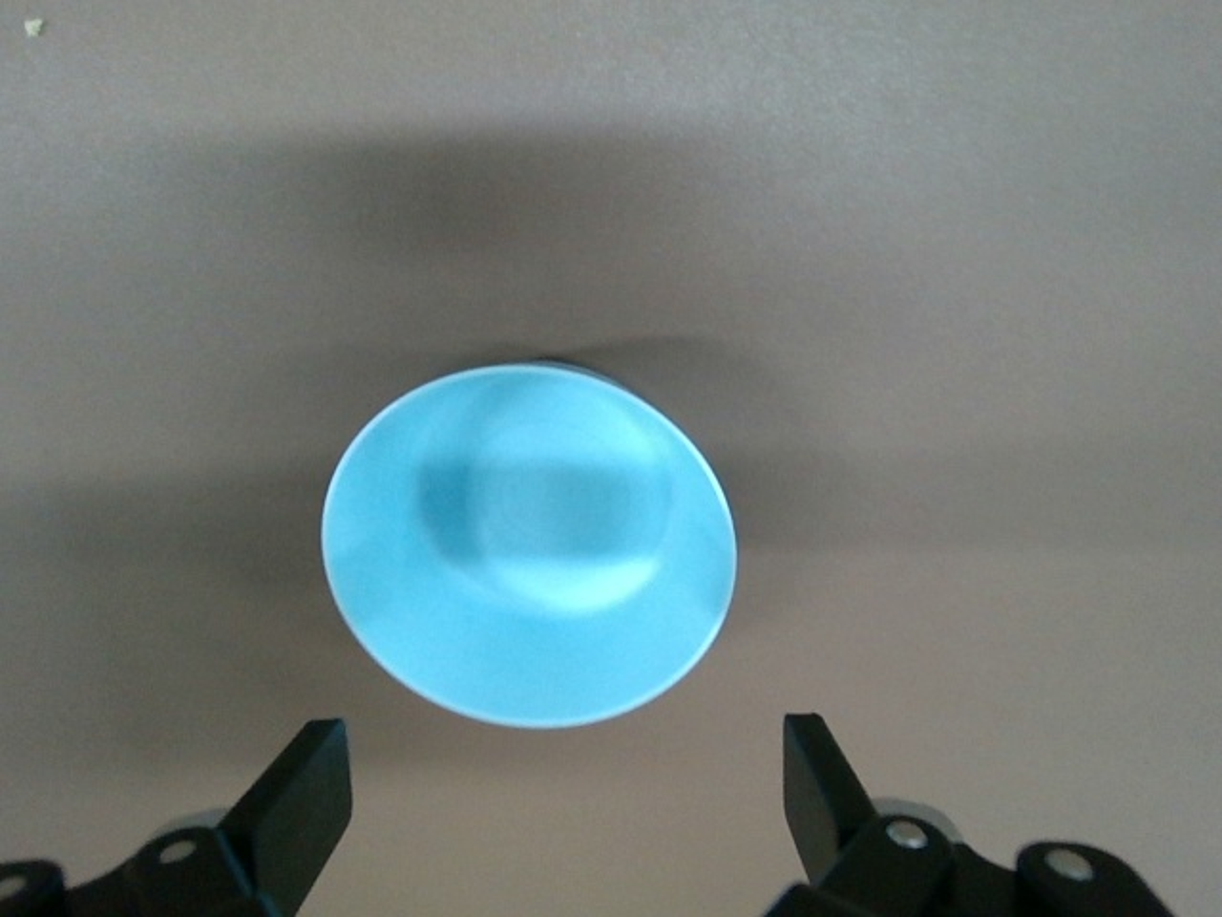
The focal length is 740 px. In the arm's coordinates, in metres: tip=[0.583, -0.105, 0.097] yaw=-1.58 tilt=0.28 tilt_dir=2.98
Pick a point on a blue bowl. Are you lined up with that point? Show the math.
Blue bowl: at (531, 545)
Spot straight below the gripper: (593, 528)
Error right in the picture ~ -0.022 m
Error up in the picture ~ -0.006 m
Picture right, in the arm's axes = (cos(yaw), sin(yaw)) = (cos(-1.58), sin(-1.58)) = (-0.009, -1.000)
Picture up, in the arm's axes = (-sin(yaw), cos(yaw)) = (1.000, -0.009)
Move = error right * picture right + error up * picture up = -0.022 * (-0.009, -1.000) + (-0.006) * (1.000, -0.009) = (-0.006, 0.022) m
Target = tip + move = (0.583, -0.105) + (-0.006, 0.022) = (0.577, -0.083) m
Distance to move = sqrt((-0.006)**2 + 0.022**2) = 0.023 m
Lined up (within 0.02 m)? 0.023 >= 0.02, so no
